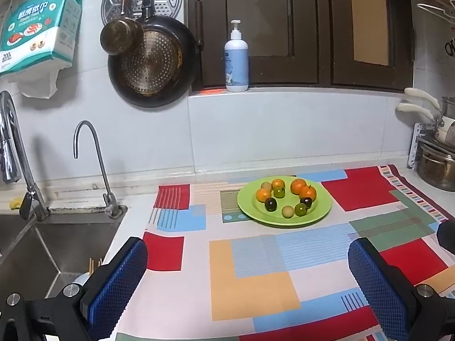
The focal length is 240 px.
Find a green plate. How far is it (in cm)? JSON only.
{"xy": [319, 208], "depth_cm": 51.7}
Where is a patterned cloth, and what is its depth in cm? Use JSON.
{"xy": [251, 289], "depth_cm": 33.6}
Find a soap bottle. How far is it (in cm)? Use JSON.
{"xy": [236, 60], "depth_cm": 54.7}
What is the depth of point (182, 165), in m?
0.630
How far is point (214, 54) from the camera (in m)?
0.589
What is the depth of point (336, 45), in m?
0.617
